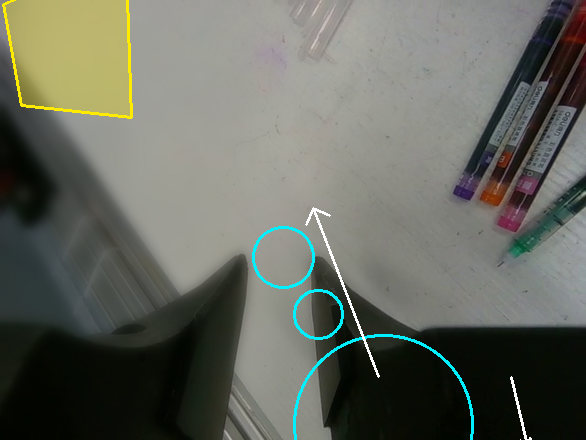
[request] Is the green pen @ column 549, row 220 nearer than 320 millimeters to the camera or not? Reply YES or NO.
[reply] YES
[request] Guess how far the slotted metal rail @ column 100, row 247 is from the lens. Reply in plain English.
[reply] 352 millimeters.
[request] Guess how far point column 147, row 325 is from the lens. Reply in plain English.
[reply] 78 millimeters, roughly.
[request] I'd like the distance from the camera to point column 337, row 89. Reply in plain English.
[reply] About 216 millimeters.
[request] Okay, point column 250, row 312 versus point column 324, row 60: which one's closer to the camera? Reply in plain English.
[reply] The closer one is point column 324, row 60.
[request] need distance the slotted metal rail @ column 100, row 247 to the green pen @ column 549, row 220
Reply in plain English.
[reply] Best guess: 361 millimeters.
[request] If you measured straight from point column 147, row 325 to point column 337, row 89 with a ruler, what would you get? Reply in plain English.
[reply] They're about 182 millimeters apart.
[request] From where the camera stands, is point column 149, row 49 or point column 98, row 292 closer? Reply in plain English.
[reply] Point column 149, row 49 is in front.
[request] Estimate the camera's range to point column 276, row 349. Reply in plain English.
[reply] Roughly 248 millimeters.
